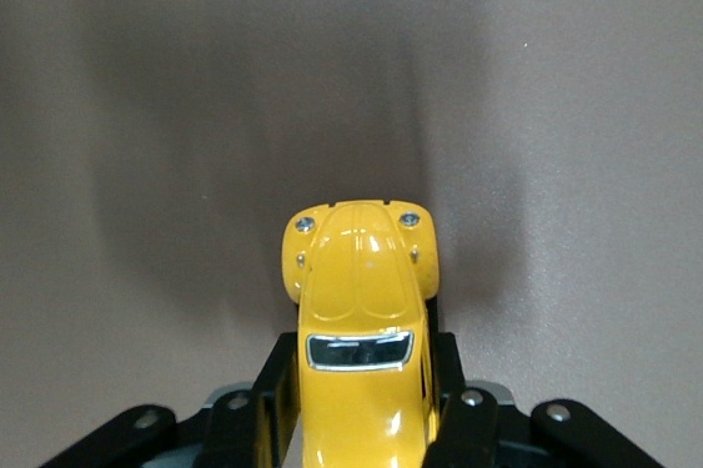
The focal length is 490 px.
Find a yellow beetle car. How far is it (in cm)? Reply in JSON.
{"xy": [360, 257], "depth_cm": 13.2}
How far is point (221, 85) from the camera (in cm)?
15.1
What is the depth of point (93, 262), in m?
0.158
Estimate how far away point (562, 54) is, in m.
0.148
